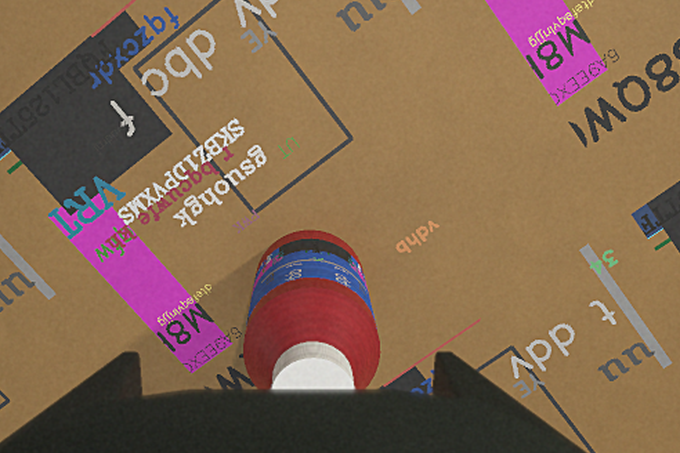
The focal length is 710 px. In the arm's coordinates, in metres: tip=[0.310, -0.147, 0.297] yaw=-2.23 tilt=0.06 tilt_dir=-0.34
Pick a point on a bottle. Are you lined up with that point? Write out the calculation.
Bottle: at (310, 316)
Where the gripper would land: (297, 144)
Gap right in the image: about 0.005 m
Gap up in the image: about -0.051 m
Image right, in the arm's axes = (cos(yaw), sin(yaw)) = (cos(-2.23), sin(-2.23)) = (-0.612, -0.790)
Image up, in the arm's axes = (-sin(yaw), cos(yaw)) = (0.790, -0.612)
Move = gap right * image right + gap up * image up = 0.005 * (-0.612, -0.790) + (-0.051) * (0.790, -0.612) = (-0.043, 0.027) m
Goal = tip + move = (0.310, -0.147) + (-0.043, 0.027) = (0.267, -0.120) m
Distance to move = sqrt((-0.043)^2 + 0.027^2) = 0.051 m
Lined up (within 0.02 m)? 0.051 >= 0.02, so no
